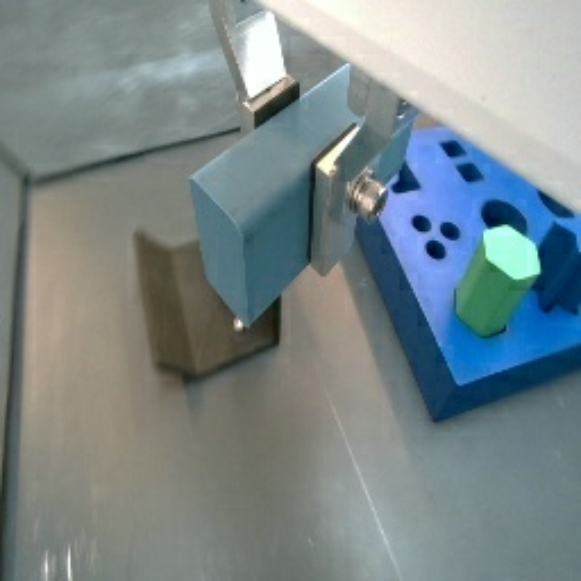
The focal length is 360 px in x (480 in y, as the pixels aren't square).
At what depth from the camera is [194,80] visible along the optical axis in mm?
462

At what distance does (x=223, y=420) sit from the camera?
28.9 centimetres

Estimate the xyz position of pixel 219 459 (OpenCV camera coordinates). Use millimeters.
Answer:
(-50, 99, 274)

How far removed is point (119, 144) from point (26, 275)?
0.534 feet

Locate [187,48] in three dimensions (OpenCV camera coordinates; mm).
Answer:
(-126, -236, 457)

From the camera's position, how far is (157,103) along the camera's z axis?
1.482 ft

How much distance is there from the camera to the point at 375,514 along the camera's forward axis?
0.258m

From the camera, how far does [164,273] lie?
33.7cm

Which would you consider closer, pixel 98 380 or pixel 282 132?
pixel 282 132

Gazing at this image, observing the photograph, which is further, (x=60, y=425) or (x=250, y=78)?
(x=60, y=425)

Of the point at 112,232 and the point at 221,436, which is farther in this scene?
the point at 112,232

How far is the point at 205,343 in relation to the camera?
0.315 m

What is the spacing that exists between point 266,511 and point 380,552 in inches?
3.24

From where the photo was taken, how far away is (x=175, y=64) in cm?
45.5

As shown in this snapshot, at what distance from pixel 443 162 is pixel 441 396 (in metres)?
0.201

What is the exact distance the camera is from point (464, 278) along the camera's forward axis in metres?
0.281

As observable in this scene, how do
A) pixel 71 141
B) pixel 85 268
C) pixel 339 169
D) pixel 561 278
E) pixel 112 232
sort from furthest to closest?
pixel 71 141 > pixel 112 232 > pixel 85 268 > pixel 561 278 > pixel 339 169

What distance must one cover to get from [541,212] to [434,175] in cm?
10.3

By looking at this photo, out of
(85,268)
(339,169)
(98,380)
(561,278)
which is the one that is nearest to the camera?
(339,169)

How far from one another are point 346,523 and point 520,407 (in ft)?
0.563

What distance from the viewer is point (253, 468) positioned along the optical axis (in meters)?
0.272

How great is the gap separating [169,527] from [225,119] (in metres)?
0.375

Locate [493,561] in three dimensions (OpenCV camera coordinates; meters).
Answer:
(0.146, 0.142, 0.245)
